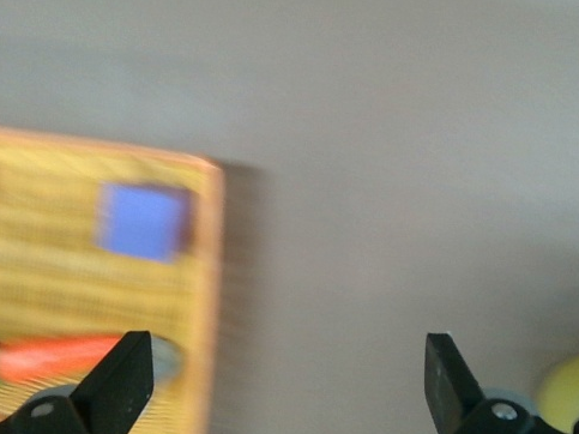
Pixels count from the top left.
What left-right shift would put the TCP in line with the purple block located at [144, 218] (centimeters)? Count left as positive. 14.2
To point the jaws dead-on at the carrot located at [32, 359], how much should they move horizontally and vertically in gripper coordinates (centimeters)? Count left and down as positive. [27.3, 13.6]
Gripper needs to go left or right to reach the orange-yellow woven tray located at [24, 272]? left
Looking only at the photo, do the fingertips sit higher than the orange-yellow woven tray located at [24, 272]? no
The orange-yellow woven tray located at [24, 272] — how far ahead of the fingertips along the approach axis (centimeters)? 31.4
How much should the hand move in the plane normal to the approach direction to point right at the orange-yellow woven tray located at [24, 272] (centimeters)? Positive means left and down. [29.8, 5.7]
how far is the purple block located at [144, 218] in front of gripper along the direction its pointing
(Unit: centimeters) 24.3
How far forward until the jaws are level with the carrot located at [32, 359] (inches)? 11.1
